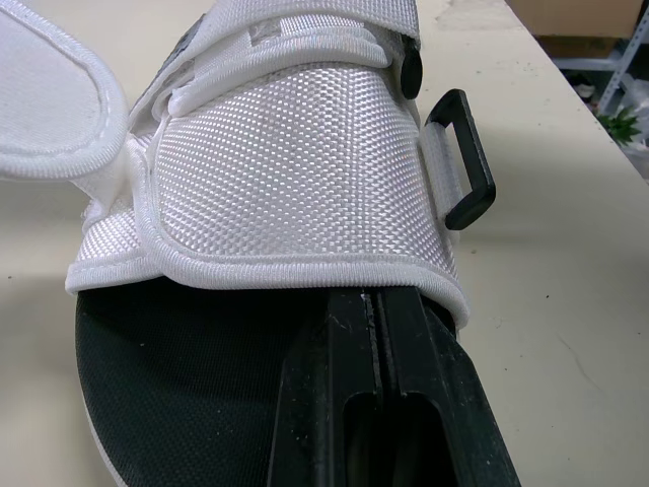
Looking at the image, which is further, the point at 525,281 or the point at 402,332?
the point at 525,281

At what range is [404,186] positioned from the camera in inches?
3.69

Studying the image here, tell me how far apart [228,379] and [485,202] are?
7.7 centimetres

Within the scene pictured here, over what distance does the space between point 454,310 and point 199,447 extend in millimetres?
66

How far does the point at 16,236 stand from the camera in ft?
0.454

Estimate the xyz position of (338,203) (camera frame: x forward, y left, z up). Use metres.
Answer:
(0.081, -0.002, 0.008)

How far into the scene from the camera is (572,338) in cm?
11.9

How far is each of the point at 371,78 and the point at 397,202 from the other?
3.4cm

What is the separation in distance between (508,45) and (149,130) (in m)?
0.232

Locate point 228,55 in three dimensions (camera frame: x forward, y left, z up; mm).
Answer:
(100, 25, 48)

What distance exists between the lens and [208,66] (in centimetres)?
10.3

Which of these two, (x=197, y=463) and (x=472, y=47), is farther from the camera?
(x=472, y=47)

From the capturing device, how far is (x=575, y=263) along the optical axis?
0.137 metres

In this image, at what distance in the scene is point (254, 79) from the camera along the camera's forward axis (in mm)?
97

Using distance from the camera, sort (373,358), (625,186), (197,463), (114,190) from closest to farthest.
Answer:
(373,358) → (197,463) → (114,190) → (625,186)

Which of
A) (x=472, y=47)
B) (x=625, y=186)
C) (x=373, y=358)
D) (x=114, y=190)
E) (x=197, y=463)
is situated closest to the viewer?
(x=373, y=358)

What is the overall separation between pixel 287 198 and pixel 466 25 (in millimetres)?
256

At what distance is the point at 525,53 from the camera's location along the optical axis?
0.244 meters

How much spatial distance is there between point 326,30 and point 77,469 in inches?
4.68

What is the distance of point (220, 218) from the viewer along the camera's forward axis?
85 mm

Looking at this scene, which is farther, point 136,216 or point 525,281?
point 525,281

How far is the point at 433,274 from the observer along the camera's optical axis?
83 millimetres

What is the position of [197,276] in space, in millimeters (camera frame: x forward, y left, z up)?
(82, 26, -7)
